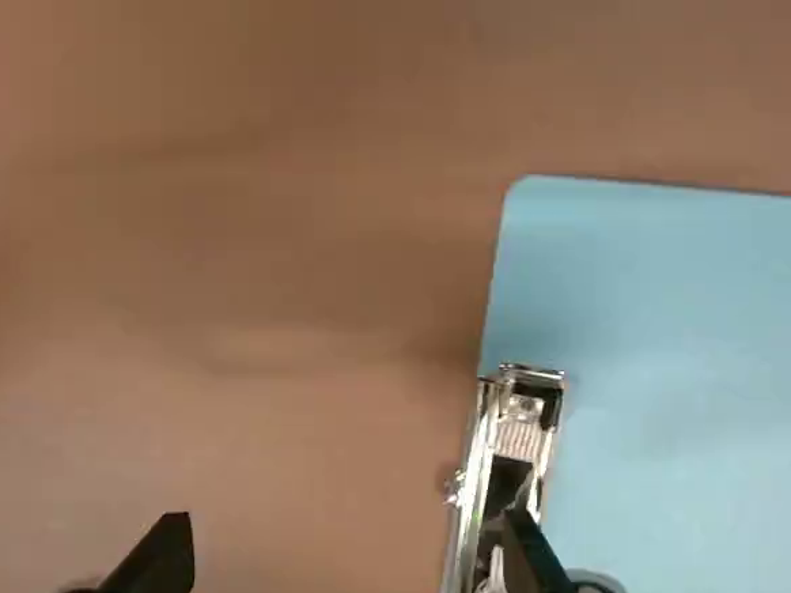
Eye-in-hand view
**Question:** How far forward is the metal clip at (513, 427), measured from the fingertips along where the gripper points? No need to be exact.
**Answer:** 4 centimeters

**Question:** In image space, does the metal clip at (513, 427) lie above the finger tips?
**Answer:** yes

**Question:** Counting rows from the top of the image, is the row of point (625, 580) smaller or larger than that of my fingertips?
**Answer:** larger

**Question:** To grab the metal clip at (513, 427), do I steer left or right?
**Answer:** right

